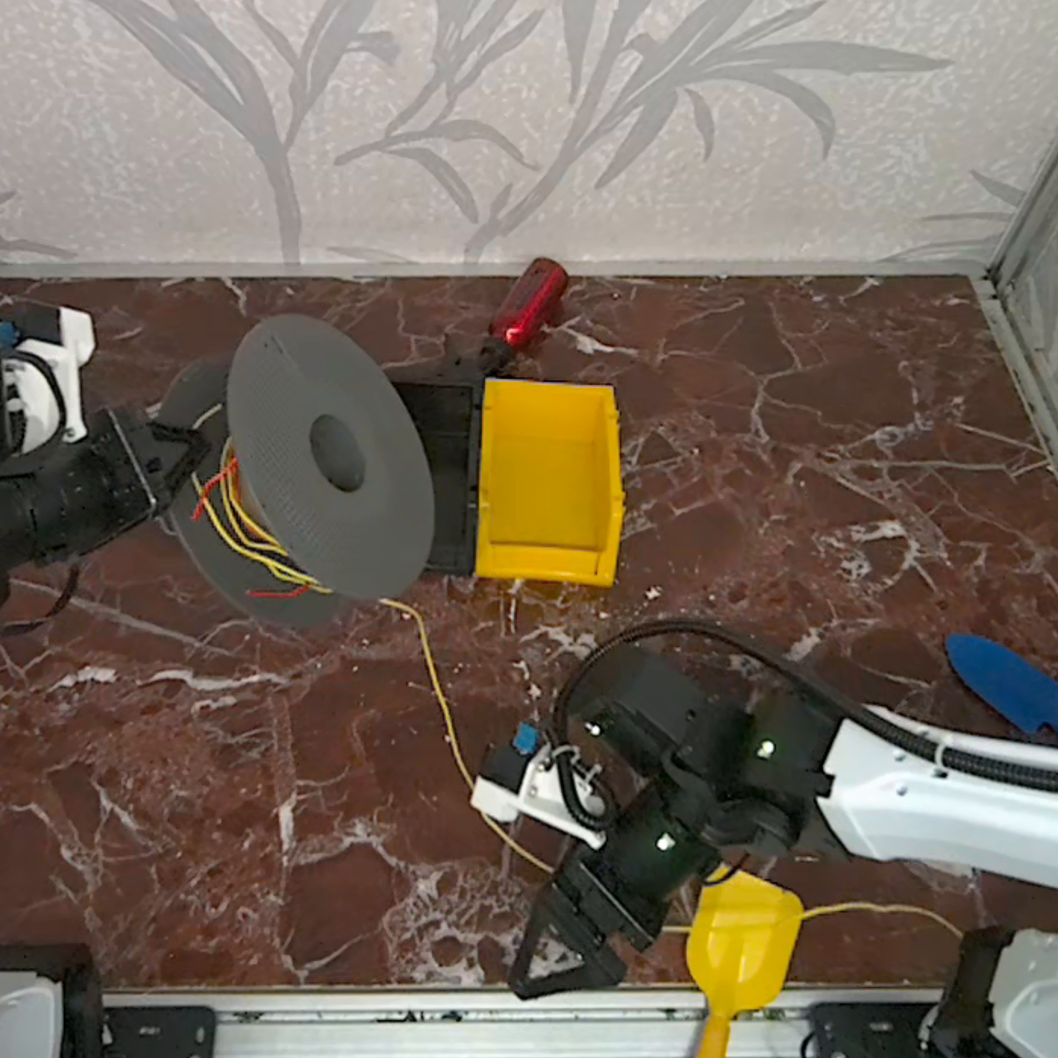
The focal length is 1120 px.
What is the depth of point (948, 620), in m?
0.97
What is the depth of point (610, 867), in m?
0.69
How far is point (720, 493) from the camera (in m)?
1.06
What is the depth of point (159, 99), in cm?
111.2
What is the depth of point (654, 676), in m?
0.66
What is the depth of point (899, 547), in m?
1.02
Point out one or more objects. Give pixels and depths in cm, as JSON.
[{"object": "red handled screwdriver", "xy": [538, 294], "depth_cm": 116.7}, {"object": "blue wooden handled tool", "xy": [1022, 693], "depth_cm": 92.4}]
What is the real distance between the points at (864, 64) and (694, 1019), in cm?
84.8
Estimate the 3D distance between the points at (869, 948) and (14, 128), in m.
1.05
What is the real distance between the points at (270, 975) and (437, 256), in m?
0.75
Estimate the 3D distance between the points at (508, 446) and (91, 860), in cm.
50.2
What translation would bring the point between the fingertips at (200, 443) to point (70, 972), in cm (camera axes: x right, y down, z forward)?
-6.3, 30.8, -6.7
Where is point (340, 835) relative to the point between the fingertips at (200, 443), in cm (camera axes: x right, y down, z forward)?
8.1, 30.9, 12.9
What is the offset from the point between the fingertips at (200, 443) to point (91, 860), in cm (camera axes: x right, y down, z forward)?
-10.7, 32.4, 11.9
